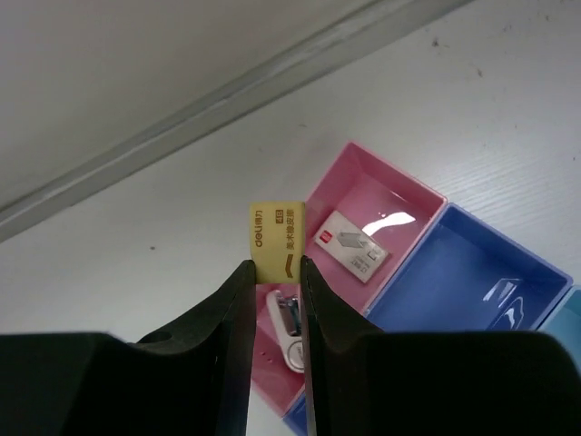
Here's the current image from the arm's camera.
<question>closer one? pixel (466, 329) / pixel (4, 274)</question>
<answer>pixel (466, 329)</answer>
<question>How much farther into the scene does pixel (76, 240) lie than pixel (412, 54)?</question>
<answer>8.5 centimetres</answer>
<question>Estimate the distance from the camera to pixel (124, 163).</question>
<answer>38.7 centimetres</answer>
<question>I want the one farther from the camera, pixel (234, 85) or pixel (448, 123).</question>
<answer>pixel (234, 85)</answer>
<question>Pixel (412, 54) and pixel (76, 240): distance?</question>
<answer>38.5 centimetres</answer>
<question>dist pixel (448, 123) to pixel (234, 85)?</question>
<answer>20.3 centimetres</answer>
